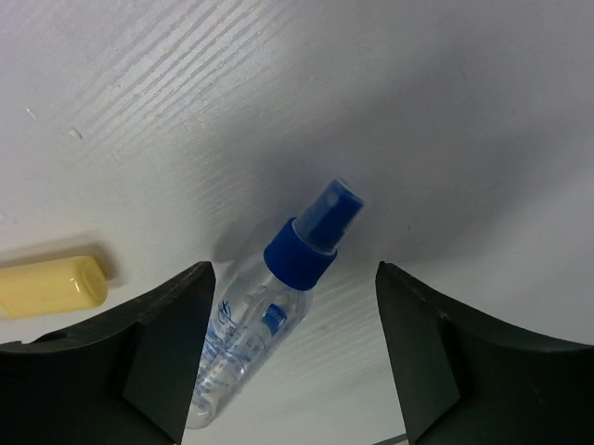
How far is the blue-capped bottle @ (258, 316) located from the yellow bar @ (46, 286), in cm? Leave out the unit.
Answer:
8.5
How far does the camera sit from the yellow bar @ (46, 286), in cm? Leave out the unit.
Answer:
14.3
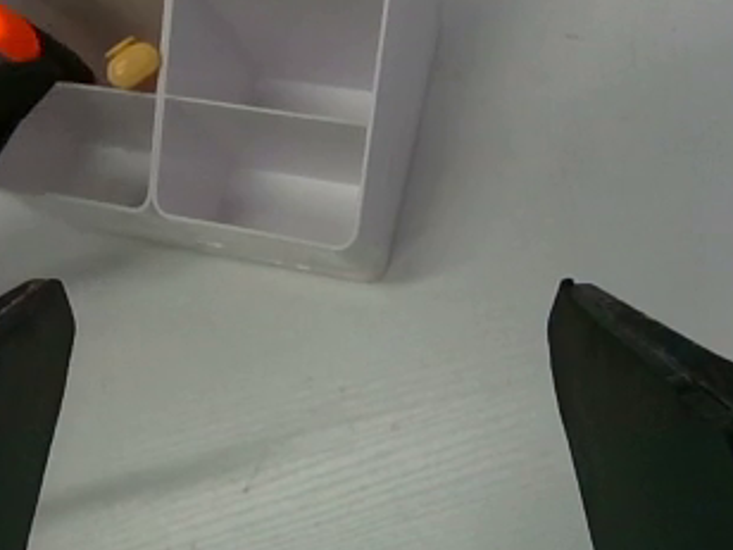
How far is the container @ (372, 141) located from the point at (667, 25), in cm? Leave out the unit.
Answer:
17.2
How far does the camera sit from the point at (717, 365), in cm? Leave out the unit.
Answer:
10.8
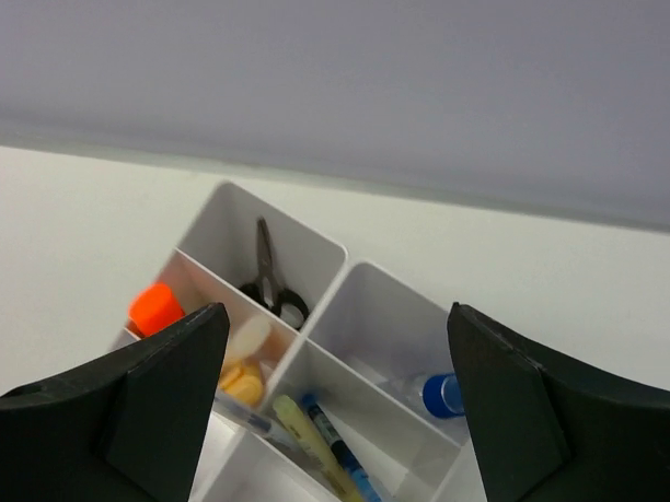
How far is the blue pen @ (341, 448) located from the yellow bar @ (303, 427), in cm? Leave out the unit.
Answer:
3.7
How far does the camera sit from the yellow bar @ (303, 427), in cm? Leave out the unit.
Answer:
22.7
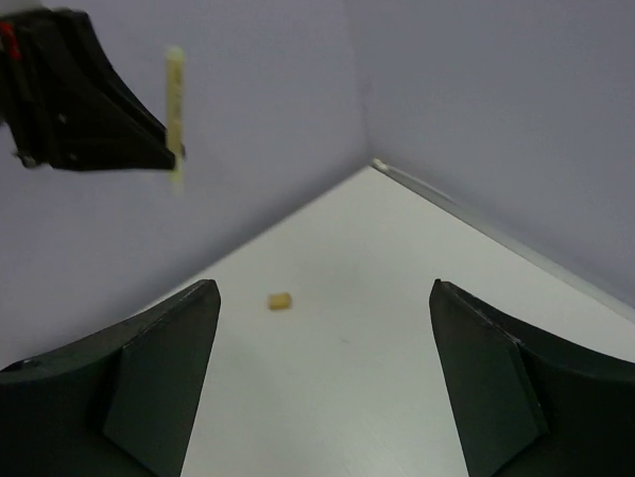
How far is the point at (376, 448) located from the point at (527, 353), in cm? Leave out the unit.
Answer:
45.8
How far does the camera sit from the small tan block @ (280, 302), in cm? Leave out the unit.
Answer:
65.4
